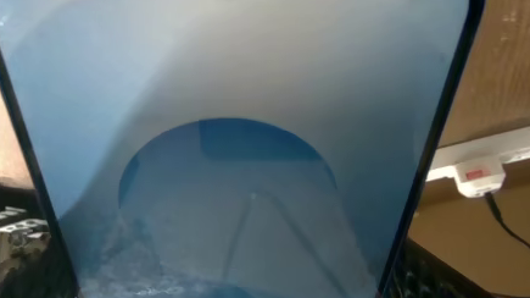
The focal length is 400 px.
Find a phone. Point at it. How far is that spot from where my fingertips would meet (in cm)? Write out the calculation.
Where the fingertips would meet: pixel (234, 257), depth ~ 9.5 cm
Phone: pixel (228, 72), depth ~ 6.5 cm
Forward = object depth - fingertip depth = 6.5 - 9.5 = -3.0 cm
Right of the fingertips ~ -0.1 cm
Down from the fingertips ~ -4.1 cm
Straight-line distance = sqrt(forward**2 + right**2 + down**2) = sqrt((-3.0)**2 + (-0.1)**2 + (-4.1)**2) = 5.1 cm
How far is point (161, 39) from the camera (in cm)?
6.2
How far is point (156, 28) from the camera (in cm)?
6.1
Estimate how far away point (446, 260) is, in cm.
78.5
